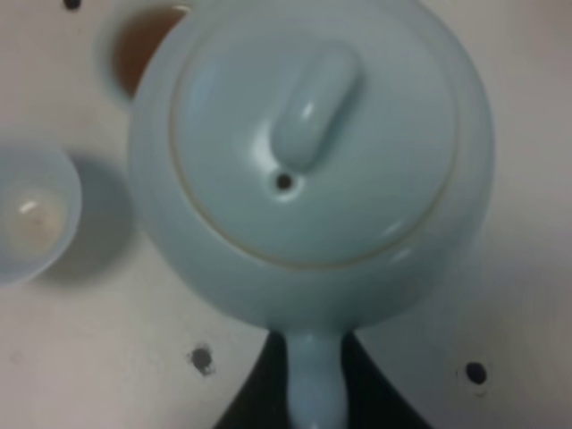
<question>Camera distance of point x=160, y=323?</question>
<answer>approximately 0.213 metres</answer>
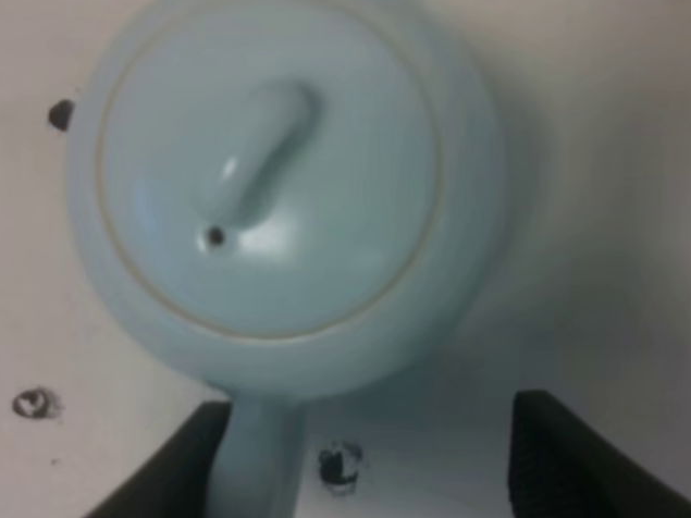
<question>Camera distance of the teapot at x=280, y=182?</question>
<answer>approximately 0.082 metres</answer>
